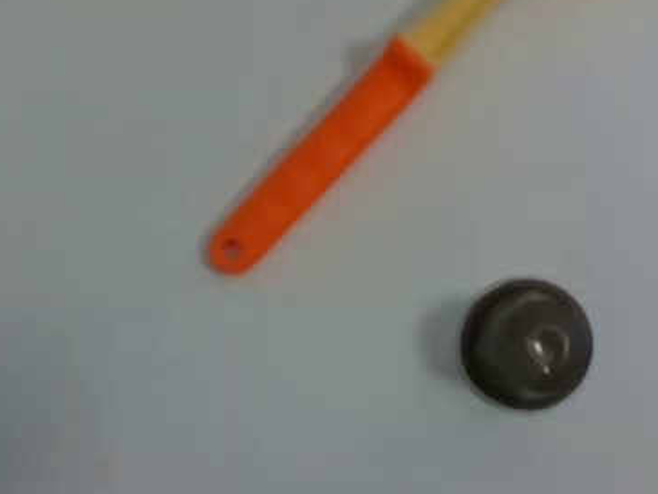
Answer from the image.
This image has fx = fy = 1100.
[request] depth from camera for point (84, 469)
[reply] 28.5 cm.
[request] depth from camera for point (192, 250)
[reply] 29.2 cm.
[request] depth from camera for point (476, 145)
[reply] 29.6 cm.
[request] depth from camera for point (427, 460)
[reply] 28.6 cm.
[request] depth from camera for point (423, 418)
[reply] 28.7 cm.
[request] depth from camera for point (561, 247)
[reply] 29.3 cm.
